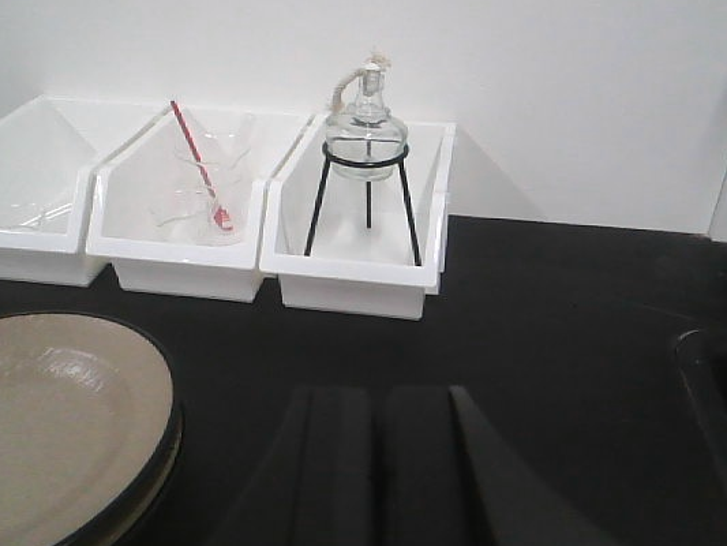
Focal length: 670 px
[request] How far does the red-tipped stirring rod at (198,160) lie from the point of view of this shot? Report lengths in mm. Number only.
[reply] 717
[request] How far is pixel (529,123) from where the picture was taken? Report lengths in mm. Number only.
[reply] 719
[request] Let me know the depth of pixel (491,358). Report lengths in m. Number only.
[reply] 0.57
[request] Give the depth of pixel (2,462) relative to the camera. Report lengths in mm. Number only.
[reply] 415
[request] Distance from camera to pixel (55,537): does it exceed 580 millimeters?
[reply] Nope
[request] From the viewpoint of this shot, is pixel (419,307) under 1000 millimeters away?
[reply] Yep
